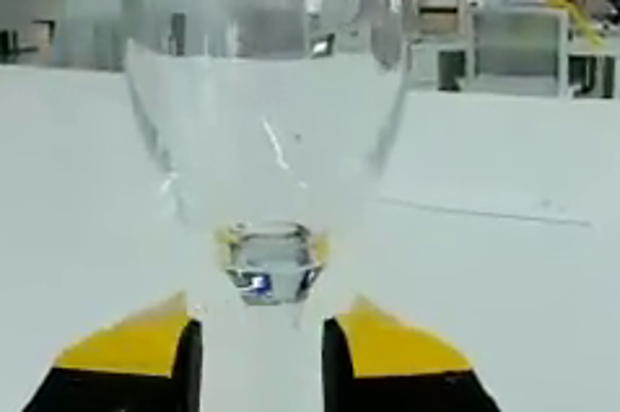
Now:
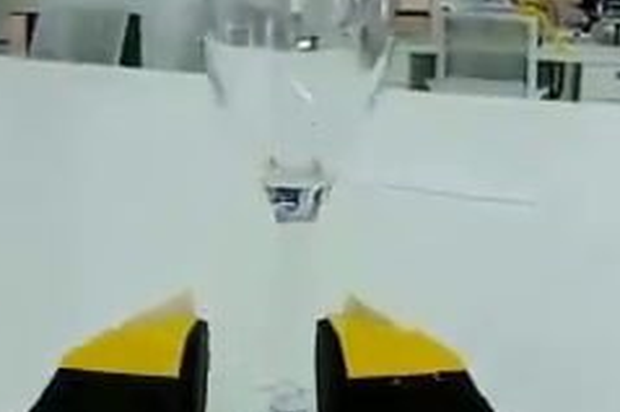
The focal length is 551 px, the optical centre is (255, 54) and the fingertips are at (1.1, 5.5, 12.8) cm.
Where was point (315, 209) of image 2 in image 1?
[303, 288]
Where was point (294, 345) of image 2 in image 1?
out of view
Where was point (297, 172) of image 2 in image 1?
[271, 239]
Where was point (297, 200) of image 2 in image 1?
[269, 284]
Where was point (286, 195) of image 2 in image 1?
[255, 279]
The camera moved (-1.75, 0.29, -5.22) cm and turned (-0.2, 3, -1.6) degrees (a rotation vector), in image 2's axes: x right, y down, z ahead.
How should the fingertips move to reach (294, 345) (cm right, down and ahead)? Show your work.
In image 1: out of view, so can't triangulate
Depth by eye: about 25.3 cm
Right of the camera: about 2.0 cm
Down from the camera: about 14.9 cm
Offset = (right, down, depth) - fingertips = (2.0, 14.9, 25.3) - (1.1, 5.5, 12.8) = (0.9, 9.4, 12.5) cm
If I closed now, would that point be between the fingertips? no
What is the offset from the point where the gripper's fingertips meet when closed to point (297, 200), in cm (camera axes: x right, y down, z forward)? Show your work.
In image 1: (269, 284)
Lens distortion: large, but it has little effect on this depth
Corrected for the turn = (269, 284) rotated by (0.2, -3, 1.6) degrees = (234, 282)
Parallax in y = 282 - 200 = 82 px
Pixels from centre = 282 - 54 = 228 px
Depth = (focal length * move down - pixels from centre * move ahead) / parallax = (551 * 0.29 - 228 * (-5.22)) / 82 = (159.79 - (-1190.16)) / 82 = 1349.95 / 82 = 16.5 cm
Right of the camera = (x - centre x) * depth / focal length = (297 - 255) * 16.5 / 551 = 1.3 cm
Down from the camera = (y - centre y) * depth / focal length = (200 - 54) * 16.5 / 551 = 4.4 cm
Offset = (right, down, depth) - fingertips = (1.3, 4.4, 16.5) - (1.1, 5.5, 12.8) = (0.2, -1.1, 3.7) cm
If I closed now, would that point be between the fingertips? no
